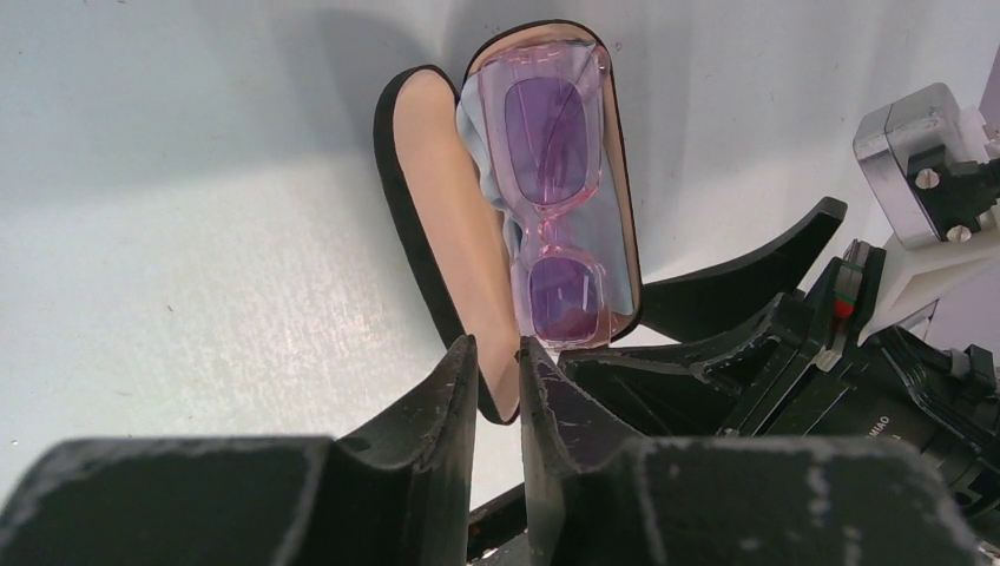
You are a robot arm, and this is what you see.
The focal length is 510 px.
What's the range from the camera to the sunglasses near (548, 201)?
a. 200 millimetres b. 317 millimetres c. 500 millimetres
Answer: a
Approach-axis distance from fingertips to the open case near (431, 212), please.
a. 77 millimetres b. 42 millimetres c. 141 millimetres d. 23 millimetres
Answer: a
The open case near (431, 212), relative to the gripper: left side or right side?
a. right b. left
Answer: b
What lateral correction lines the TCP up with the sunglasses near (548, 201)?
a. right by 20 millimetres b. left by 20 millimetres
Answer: a
